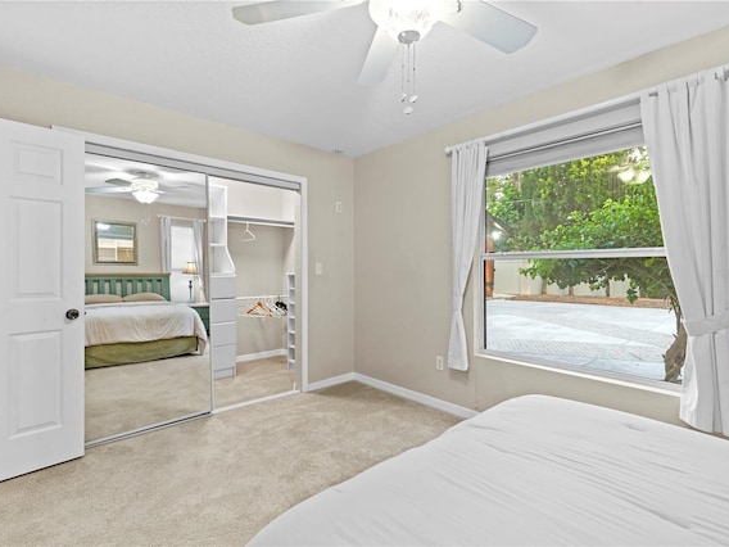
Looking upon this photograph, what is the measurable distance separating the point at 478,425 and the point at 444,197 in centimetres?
220

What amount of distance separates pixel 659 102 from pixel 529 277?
4.19ft

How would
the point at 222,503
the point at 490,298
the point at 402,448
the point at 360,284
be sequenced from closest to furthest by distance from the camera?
the point at 222,503
the point at 402,448
the point at 490,298
the point at 360,284

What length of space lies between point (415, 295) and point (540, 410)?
6.48 ft

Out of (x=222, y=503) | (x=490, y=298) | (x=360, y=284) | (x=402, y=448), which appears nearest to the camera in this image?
(x=222, y=503)

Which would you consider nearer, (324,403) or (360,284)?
(324,403)

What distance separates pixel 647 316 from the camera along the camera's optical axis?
2334 millimetres

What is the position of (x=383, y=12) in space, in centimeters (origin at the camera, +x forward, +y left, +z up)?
(141, -7, 98)

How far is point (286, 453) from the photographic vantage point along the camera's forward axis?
2.45 m

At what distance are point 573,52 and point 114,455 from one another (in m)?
3.76

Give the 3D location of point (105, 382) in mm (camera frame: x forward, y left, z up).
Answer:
(2667, 1885, -789)

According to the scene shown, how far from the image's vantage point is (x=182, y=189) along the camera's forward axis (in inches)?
118

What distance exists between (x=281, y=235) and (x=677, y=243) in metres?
4.35

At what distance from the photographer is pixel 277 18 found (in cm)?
144

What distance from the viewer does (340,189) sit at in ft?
13.2

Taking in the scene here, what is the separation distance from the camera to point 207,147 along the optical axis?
308cm

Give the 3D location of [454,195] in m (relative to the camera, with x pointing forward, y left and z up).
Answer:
(3.06, -0.73, 0.63)

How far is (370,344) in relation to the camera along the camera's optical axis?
3932mm

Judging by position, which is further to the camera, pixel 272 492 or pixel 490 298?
pixel 490 298

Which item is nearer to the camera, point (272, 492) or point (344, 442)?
point (272, 492)

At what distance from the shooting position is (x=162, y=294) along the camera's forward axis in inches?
116

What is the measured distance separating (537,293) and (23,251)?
3.37m

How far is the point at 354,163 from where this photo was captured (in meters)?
4.12
